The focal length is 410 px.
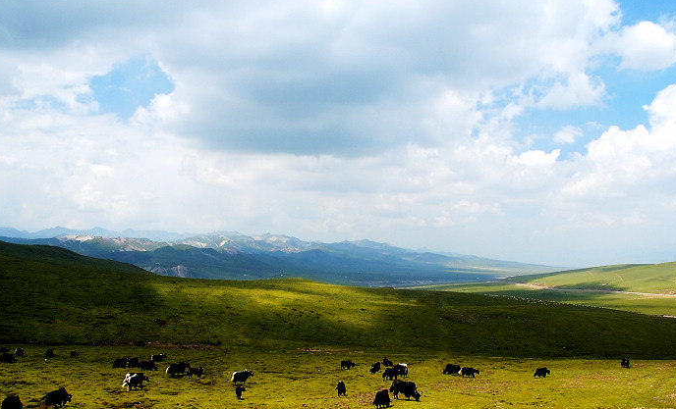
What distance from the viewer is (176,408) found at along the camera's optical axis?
3044cm

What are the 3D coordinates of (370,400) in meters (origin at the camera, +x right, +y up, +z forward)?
(2.93, -17.36, 34.84)

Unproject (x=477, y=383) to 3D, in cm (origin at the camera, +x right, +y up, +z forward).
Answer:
(1488, -1936, 4215)

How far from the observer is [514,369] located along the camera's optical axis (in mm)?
51961

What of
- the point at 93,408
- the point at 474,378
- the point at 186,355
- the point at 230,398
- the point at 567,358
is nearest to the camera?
the point at 93,408

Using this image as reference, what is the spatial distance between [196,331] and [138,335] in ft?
28.6

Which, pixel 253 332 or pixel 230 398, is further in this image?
pixel 253 332

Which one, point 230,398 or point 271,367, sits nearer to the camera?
point 230,398

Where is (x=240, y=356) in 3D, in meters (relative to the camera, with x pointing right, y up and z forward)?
(-13.38, -21.24, 55.74)

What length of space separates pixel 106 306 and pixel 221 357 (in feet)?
110

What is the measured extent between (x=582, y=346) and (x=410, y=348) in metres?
33.5

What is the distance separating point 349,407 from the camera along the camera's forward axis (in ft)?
105

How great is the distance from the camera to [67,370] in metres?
41.5

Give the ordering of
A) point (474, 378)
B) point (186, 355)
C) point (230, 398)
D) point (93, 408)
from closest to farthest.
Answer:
1. point (93, 408)
2. point (230, 398)
3. point (474, 378)
4. point (186, 355)

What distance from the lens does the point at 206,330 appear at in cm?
6974

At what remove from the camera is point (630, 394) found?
35.3 m

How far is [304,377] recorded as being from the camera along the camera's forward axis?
44988 millimetres

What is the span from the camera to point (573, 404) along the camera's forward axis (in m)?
32.1

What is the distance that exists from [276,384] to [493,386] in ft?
72.9

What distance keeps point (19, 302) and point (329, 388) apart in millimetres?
60991

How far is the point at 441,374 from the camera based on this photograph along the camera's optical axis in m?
48.0

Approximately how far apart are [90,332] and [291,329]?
31.7 meters
